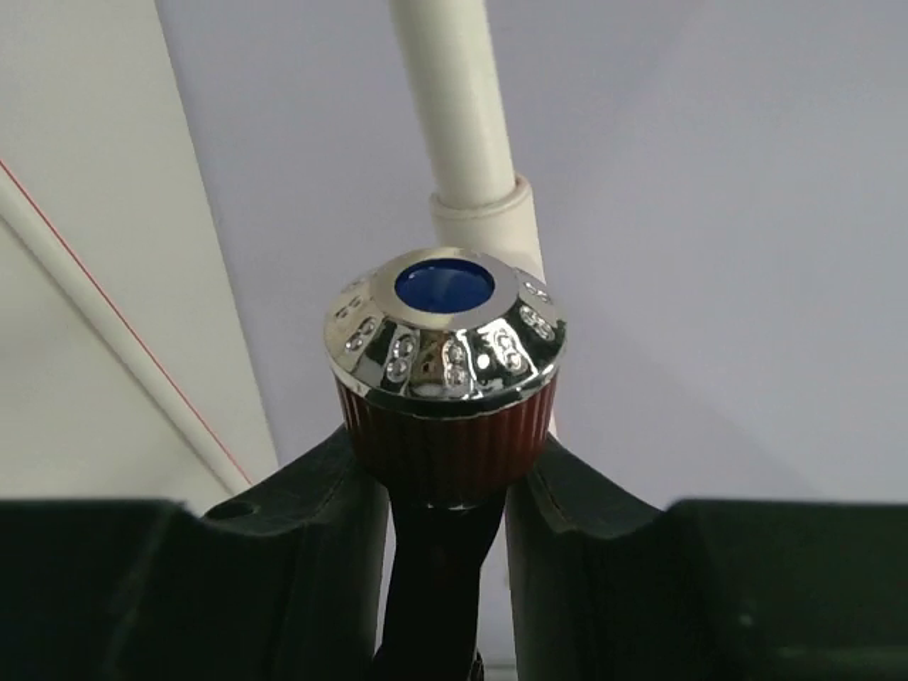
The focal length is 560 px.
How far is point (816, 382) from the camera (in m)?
0.61
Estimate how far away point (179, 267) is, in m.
0.60
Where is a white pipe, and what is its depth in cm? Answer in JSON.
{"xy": [20, 213], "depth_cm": 41.6}
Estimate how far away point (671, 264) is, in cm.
60.7
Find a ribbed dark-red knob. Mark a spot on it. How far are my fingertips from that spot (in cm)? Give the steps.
Where the fingertips would meet: at (445, 407), depth ≈ 14.9 cm
Ribbed dark-red knob: at (446, 339), depth ≈ 8.4 cm
Forward = object depth - fingertip depth = 8.4 - 14.9 = -6.5 cm
Right of the fingertips ≈ 0.1 cm
Down from the fingertips ≈ -1.8 cm
Distance = √(forward² + right² + down²) = √((-6.5)² + 0.1² + (-1.8)²) = 6.7 cm
